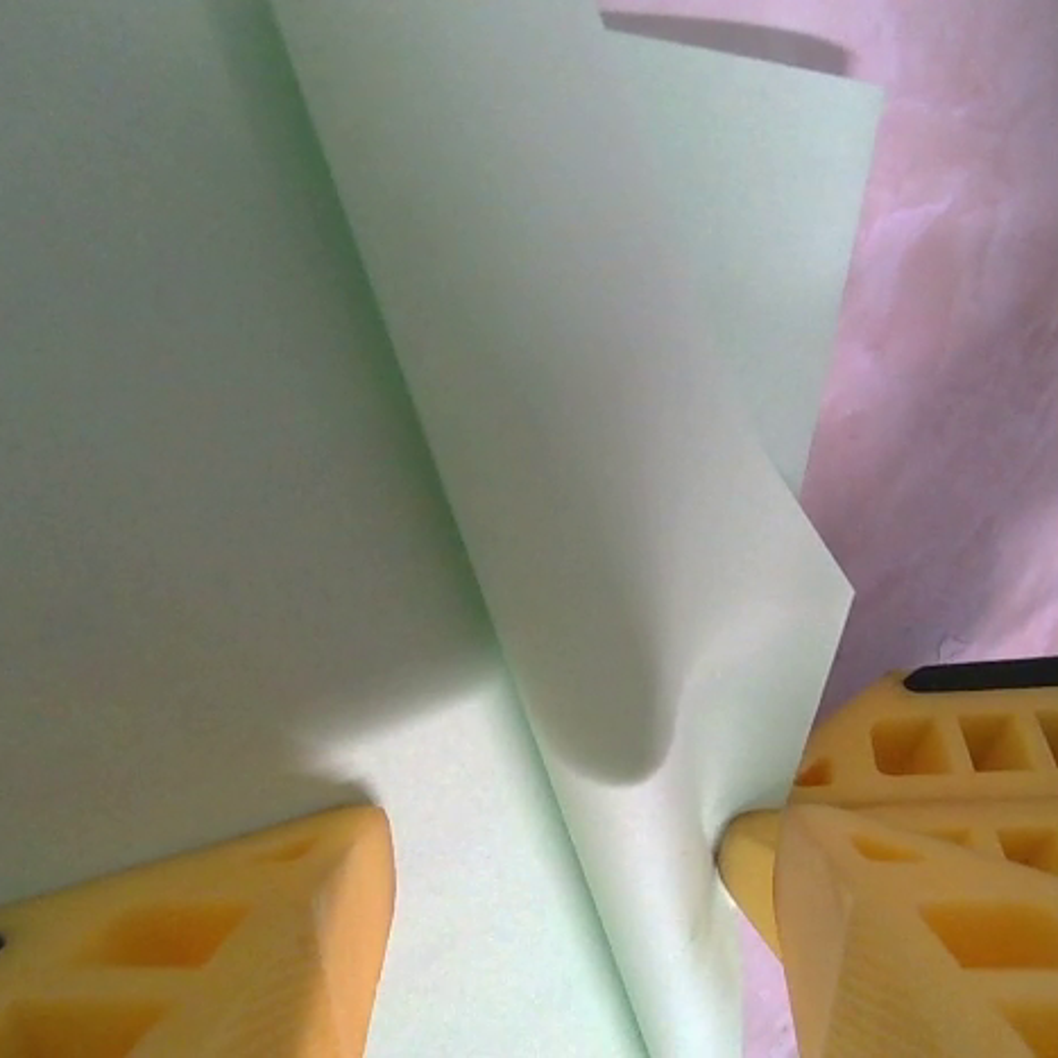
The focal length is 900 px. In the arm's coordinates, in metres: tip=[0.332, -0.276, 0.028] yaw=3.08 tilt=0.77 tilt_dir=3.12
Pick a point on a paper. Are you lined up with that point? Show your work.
Paper: at (200, 472)
Spot straight below the gripper: (491, 780)
Error right in the picture: about -0.027 m
Error up in the picture: about 0.045 m
Picture right, in the arm's axes = (cos(yaw), sin(yaw)) = (cos(3.08), sin(3.08)) = (-0.998, 0.062)
Picture up, in the arm's axes = (-sin(yaw), cos(yaw)) = (-0.062, -0.998)
Move = error right * picture right + error up * picture up = -0.027 * (-0.998, 0.062) + 0.045 * (-0.062, -0.998) = (0.024, -0.047) m
Goal = tip + move = (0.332, -0.276) + (0.024, -0.047) = (0.356, -0.323) m
Distance to move = sqrt(0.024^2 + (-0.047)^2) = 0.053 m
Lined up (within 0.02 m)? 0.053 >= 0.02, so no
